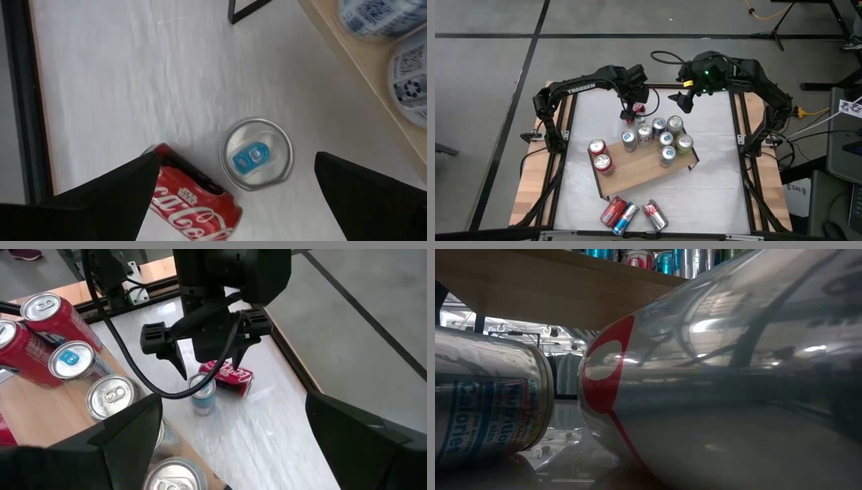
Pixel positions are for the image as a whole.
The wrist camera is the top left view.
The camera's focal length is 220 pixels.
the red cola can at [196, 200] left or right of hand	Left
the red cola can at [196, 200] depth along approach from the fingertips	7.6 centimeters
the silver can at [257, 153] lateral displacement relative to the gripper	Right: 1.8 centimeters
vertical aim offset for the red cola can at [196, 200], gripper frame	Down: 8.8 centimeters
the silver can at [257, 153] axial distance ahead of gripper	3.5 centimeters
